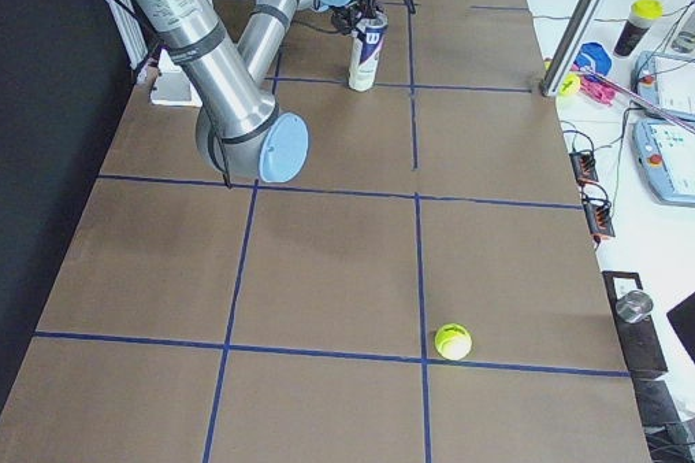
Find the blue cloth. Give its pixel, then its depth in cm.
(593, 55), 169.2 cm
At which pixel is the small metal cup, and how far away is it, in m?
(632, 306), 1.085 m
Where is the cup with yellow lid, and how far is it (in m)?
(643, 11), 1.559 m
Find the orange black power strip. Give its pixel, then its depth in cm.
(599, 219), 128.0 cm
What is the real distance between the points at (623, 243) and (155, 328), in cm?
114.8
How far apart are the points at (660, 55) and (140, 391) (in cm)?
185.6
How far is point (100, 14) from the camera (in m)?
1.382
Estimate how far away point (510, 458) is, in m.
0.908
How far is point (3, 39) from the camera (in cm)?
98.3
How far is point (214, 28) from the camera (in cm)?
70.6
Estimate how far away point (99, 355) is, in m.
1.015
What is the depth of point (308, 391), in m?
0.974
